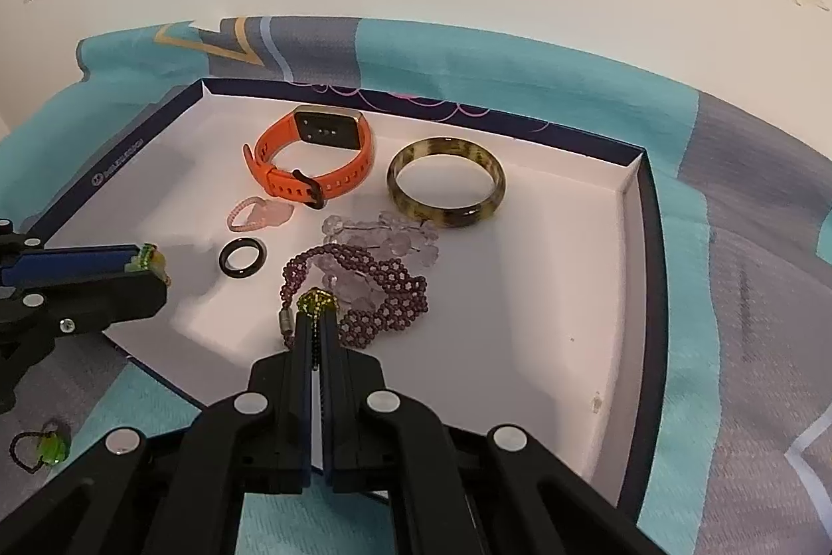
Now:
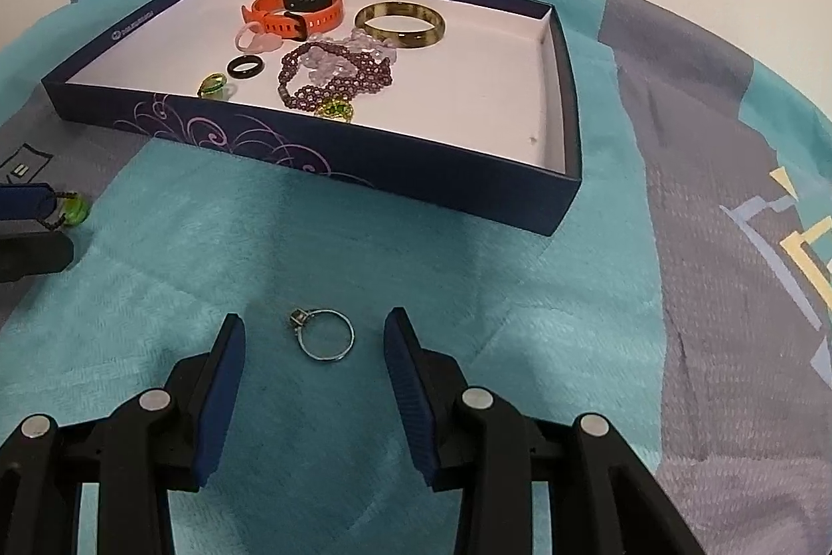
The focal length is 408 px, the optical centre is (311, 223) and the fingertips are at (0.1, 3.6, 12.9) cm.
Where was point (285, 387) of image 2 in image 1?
out of view
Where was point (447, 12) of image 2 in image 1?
[508, 155]
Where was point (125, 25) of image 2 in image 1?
[108, 164]
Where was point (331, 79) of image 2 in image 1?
[345, 314]
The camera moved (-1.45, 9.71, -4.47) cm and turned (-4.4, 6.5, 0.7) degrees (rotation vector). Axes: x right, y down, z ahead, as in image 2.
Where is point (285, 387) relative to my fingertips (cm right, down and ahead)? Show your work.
In image 1: out of view, so can't triangulate
Estimated depth ≈ 11.8 cm
Right of the camera ≈ -0.8 cm
Down from the camera ≈ 5.0 cm
From the fingertips = (right, down, depth) − fingertips = (-0.8, 5.0, 11.8) − (0.1, 3.6, 12.9) = (-0.9, 1.4, -1.1) cm
Between the fingers? maybe
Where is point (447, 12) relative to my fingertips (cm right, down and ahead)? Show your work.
In image 1: (508, 155)
Lens distortion: too large to triangulate
Estimated depth ≈ 25.2 cm
Right of the camera ≈ 9.8 cm
Down from the camera ≈ -15.1 cm
From the fingertips = (right, down, depth) − fingertips = (9.8, -15.1, 25.2) − (0.1, 3.6, 12.9) = (9.7, -18.7, 12.3) cm
Between the fingers? no
